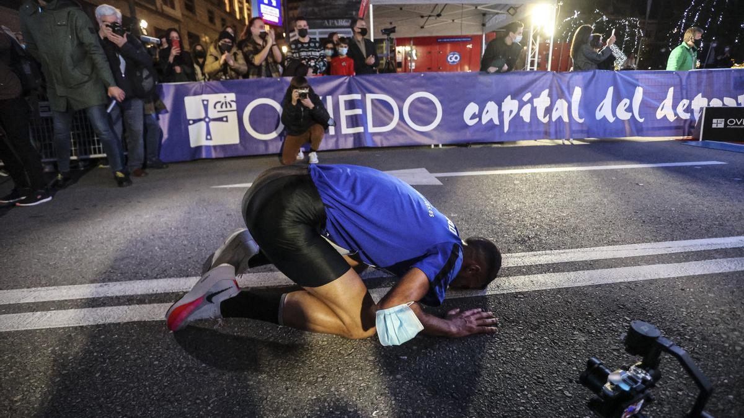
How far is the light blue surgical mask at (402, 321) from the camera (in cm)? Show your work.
Edges: (377, 335), (422, 323)
Physical size ≈ 18.4 cm
Size in pixels = √((422 - 377)² + (335 - 323)²) = 47 px
Focal length ≈ 400 px
Distance from the camera = focal length × physical size / size in pixels = 400 × 18.4 / 47 = 156.6 cm
